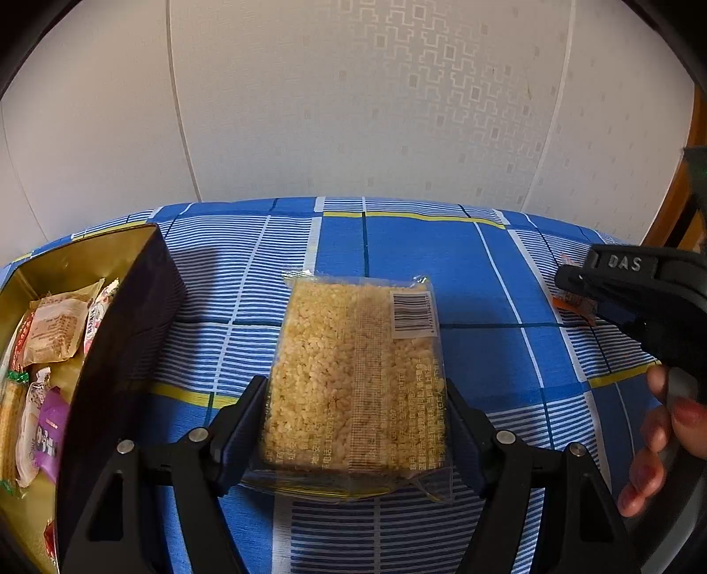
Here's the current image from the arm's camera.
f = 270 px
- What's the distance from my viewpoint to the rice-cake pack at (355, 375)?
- about 10.2 cm
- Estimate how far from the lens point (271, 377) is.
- about 10.2 cm
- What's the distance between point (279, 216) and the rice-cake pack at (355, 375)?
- about 15.9 cm
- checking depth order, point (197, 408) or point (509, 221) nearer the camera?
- point (197, 408)
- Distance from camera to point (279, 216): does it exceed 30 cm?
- no
